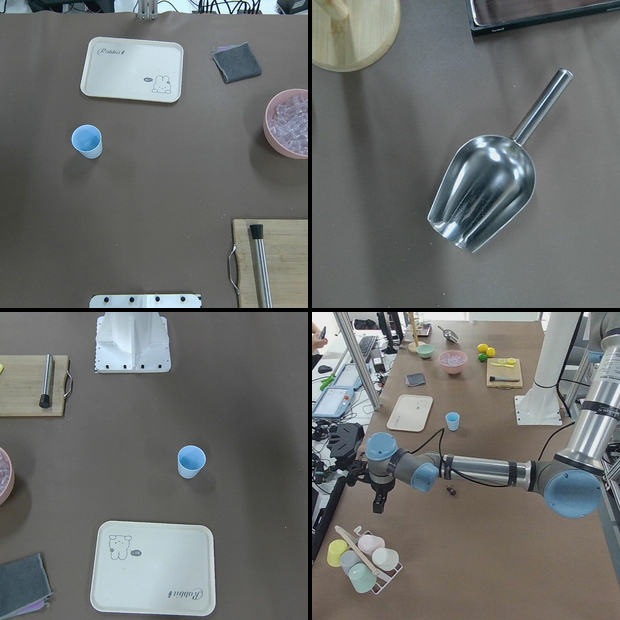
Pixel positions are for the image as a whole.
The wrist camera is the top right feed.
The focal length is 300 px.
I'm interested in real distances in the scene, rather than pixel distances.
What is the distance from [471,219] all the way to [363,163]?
15.7 cm

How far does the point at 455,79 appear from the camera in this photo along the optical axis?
38.4 cm

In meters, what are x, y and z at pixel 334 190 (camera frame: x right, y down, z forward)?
(-0.169, 0.047, 0.383)

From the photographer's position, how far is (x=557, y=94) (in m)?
0.325

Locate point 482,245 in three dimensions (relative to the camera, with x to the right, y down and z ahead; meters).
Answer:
(0.020, 0.115, 0.371)

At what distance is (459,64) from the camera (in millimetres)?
384

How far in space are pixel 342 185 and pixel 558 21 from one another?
0.349 meters

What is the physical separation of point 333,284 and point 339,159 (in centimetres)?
15.8

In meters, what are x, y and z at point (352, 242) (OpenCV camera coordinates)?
(-0.144, 0.112, 0.379)

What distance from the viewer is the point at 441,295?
1.217ft

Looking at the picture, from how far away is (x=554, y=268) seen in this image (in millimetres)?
366

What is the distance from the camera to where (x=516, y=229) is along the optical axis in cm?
37.0

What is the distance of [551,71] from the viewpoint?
0.379 metres

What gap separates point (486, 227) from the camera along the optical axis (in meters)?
0.354

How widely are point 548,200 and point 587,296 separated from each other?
0.413 feet

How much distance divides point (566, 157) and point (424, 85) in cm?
20.4

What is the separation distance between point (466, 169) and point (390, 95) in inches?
5.53

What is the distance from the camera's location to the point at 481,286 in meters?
0.369
